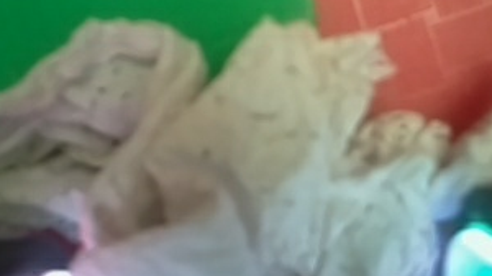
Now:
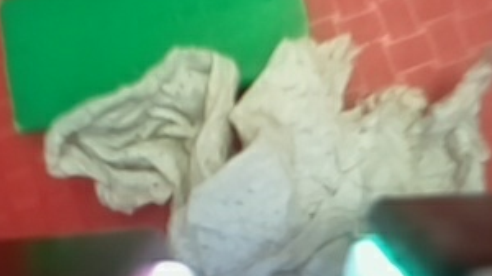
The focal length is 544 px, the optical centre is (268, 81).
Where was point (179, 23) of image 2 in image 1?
out of view
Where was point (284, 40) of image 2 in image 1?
[265, 22]
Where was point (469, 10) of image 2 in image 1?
out of view
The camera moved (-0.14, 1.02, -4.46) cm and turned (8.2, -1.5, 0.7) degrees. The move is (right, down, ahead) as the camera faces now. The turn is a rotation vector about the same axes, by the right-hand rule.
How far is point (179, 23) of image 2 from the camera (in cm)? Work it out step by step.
Match in image 1: out of view, so can't triangulate
Depth by eye ≈ 10.4 cm
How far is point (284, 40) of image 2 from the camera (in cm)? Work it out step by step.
Match in image 1: (265, 22)
Lens distortion: small
Without the rotation = (265, 22) rotated by (-8.2, 1.5, -0.7) degrees = (279, 100)
Parallax in y = 100 − 40 = 60 px
Pixels from centre = 100 − 81 = 19 px
Depth = (focal length × move down − pixels from centre × move ahead) ÷ parallax = (544 × 1.02 − 19 × (-4.46)) ÷ 60 = (554.88 − (-84.74)) ÷ 60 = 639.62 ÷ 60 = 10.7 cm
